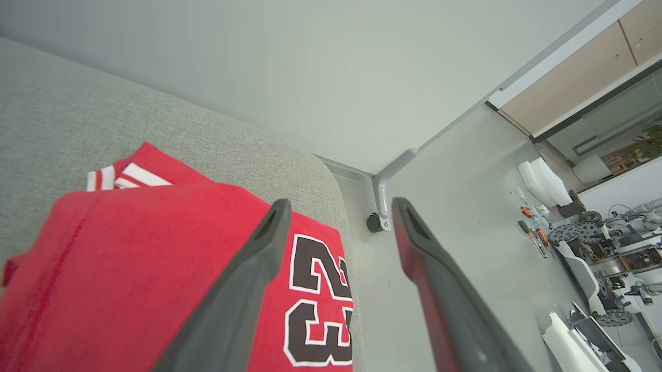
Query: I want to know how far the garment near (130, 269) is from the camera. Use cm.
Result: I'd say 13.5 cm.
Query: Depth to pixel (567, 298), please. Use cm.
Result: It's roughly 153.3 cm from the lens.
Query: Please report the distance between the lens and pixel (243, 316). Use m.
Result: About 0.064 m.
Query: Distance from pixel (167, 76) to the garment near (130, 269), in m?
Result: Looks like 0.524 m.
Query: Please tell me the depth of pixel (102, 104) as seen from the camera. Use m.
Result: That's 0.206 m.
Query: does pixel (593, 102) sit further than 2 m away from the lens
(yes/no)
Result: yes
